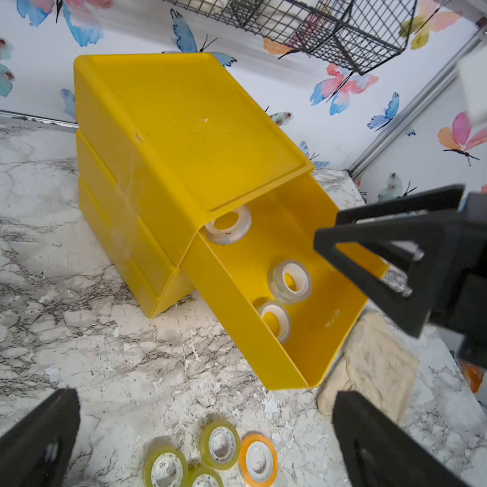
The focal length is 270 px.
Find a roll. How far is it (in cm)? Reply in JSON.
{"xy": [219, 438], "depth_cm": 35.1}
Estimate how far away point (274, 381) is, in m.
0.234
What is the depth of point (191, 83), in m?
0.311
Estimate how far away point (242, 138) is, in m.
0.297
